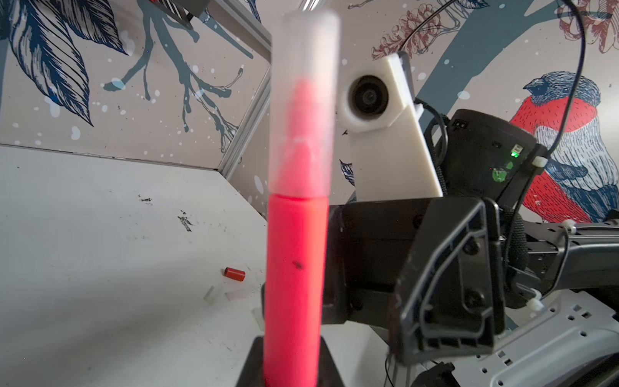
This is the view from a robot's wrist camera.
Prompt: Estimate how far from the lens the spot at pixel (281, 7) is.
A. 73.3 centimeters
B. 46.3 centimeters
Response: A

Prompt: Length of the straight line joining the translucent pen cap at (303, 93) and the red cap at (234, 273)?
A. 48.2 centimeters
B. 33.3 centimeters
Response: A

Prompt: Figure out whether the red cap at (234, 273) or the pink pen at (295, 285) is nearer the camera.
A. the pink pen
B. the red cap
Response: A

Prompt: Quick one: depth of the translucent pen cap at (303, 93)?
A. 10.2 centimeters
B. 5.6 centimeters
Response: B

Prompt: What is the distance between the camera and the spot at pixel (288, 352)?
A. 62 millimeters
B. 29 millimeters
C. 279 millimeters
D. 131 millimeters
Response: A

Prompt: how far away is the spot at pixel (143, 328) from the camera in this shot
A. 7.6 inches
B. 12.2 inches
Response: B

